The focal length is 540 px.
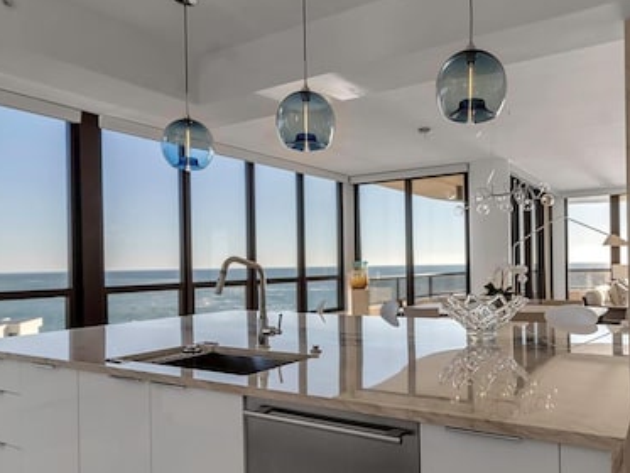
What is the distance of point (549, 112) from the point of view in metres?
4.98

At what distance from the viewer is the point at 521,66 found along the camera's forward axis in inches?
152

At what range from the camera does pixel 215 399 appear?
5.26ft

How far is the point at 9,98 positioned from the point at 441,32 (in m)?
3.63

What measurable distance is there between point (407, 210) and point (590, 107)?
3703mm

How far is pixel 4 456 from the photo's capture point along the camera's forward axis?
7.71 ft

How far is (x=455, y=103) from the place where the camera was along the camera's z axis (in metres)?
1.98

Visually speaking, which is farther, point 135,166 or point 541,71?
point 135,166

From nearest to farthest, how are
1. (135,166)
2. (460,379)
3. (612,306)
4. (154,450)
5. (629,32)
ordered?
(460,379) < (154,450) < (629,32) < (135,166) < (612,306)

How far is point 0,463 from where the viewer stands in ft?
7.78

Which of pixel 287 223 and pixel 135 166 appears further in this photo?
pixel 287 223

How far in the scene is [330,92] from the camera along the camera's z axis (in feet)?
12.5

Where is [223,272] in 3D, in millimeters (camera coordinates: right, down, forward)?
(-368, 157, 2329)

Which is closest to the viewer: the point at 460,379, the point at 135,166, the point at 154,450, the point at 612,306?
the point at 460,379

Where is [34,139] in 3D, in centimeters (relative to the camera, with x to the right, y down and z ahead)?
(-238, -82, 515)

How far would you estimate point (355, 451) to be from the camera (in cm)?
130

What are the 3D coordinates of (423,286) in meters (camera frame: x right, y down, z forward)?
(1.69, 0.78, 8.17)

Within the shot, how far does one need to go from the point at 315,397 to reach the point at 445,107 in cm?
123

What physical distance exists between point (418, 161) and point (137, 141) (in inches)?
141

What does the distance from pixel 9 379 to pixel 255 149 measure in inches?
199

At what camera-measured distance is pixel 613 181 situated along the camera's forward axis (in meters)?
8.94

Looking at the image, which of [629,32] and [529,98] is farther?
[529,98]

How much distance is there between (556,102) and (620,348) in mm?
3503
